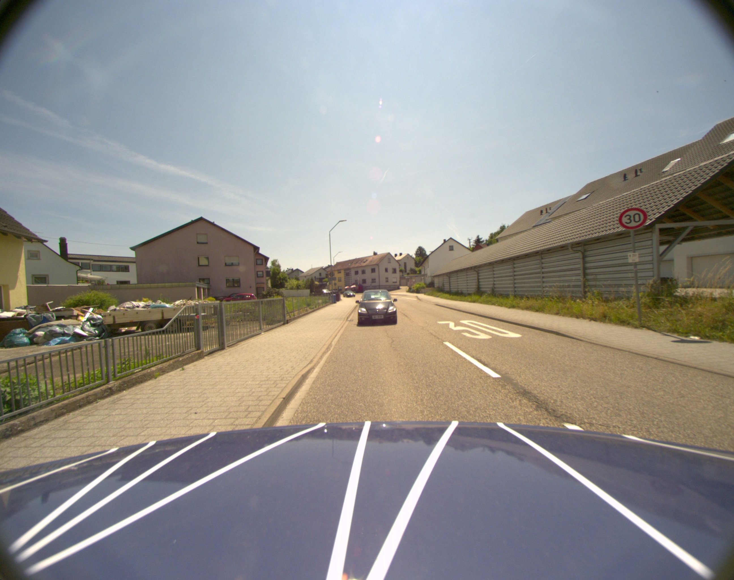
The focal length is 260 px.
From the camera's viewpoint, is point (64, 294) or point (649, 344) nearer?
point (649, 344)

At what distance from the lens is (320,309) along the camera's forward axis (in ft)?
68.9

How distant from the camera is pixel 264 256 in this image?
129ft

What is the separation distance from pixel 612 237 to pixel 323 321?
12.4m

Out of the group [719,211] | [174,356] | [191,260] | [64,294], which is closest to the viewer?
[174,356]

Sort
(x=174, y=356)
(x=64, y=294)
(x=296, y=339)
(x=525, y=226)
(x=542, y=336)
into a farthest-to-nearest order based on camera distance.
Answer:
(x=525, y=226), (x=64, y=294), (x=296, y=339), (x=542, y=336), (x=174, y=356)

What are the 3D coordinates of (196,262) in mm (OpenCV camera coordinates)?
(-21660, -3766, 32479)

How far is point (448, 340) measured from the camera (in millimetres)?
7883

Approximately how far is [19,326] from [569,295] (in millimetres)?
21374

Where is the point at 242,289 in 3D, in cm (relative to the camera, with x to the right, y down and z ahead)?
(-1690, -51, 3454)

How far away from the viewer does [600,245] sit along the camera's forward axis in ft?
32.7

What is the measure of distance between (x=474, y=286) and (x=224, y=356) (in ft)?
68.5

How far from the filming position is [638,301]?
733cm

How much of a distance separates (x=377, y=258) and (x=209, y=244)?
46.1 meters

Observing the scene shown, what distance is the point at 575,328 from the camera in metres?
8.04

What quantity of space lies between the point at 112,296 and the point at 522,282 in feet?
104

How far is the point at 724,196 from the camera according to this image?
9.38m

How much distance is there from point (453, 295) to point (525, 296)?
12634 mm

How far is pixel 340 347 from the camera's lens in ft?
25.4

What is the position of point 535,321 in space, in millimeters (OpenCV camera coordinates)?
(6223, 1067, 9594)

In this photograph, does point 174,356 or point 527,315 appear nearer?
point 174,356

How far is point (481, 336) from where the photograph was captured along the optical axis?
827cm

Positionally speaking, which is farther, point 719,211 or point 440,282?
point 440,282
